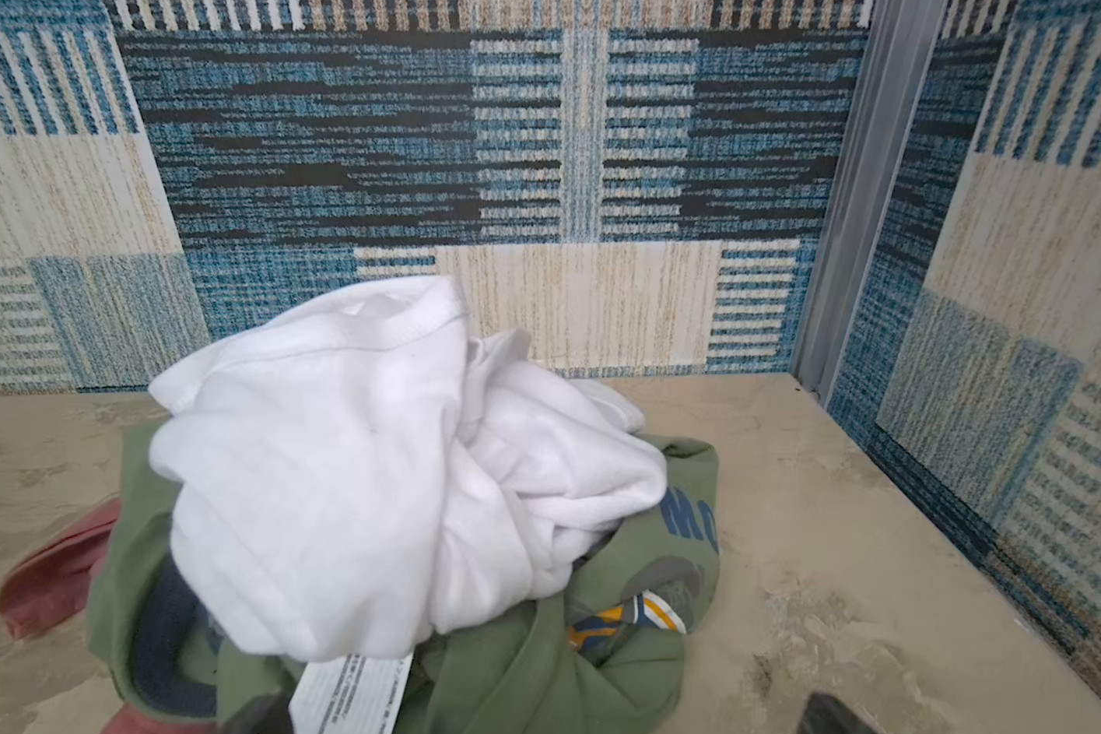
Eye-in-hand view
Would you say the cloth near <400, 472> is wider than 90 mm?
yes
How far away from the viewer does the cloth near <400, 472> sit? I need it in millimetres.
144 mm.
